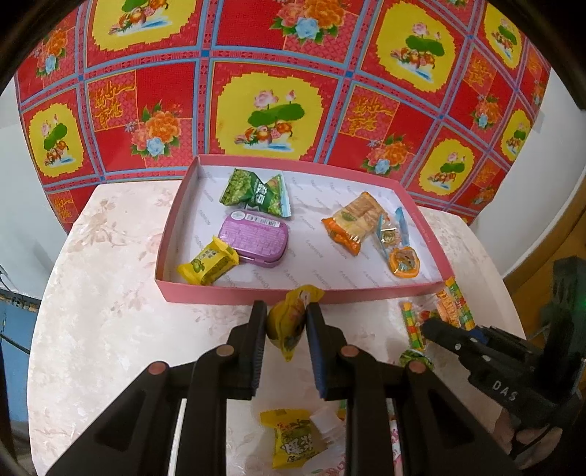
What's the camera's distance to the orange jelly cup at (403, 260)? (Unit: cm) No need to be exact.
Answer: 21
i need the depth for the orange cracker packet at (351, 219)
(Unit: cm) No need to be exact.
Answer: 22
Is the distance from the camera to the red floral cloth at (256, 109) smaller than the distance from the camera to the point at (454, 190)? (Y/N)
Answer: Y
